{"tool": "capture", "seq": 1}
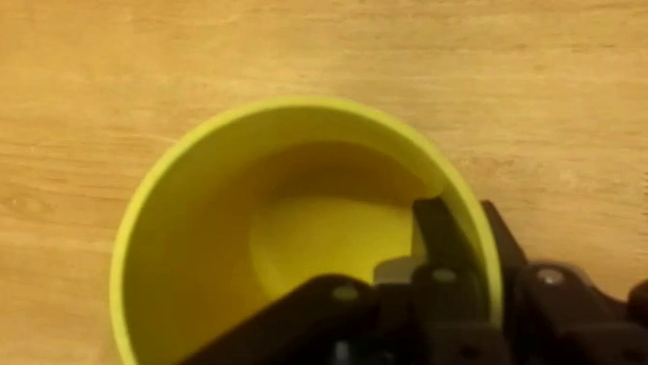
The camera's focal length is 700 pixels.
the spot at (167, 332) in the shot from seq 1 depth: 166 mm
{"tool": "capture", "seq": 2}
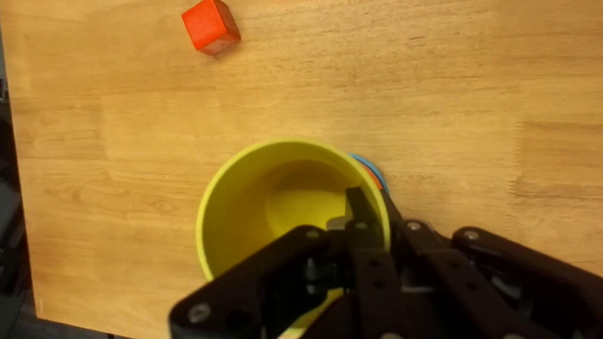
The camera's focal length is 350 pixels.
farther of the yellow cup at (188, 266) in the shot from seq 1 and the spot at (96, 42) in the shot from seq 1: the spot at (96, 42) in the shot from seq 1
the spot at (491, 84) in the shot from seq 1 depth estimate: 336 mm
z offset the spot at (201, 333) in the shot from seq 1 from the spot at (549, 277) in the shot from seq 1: 54 mm
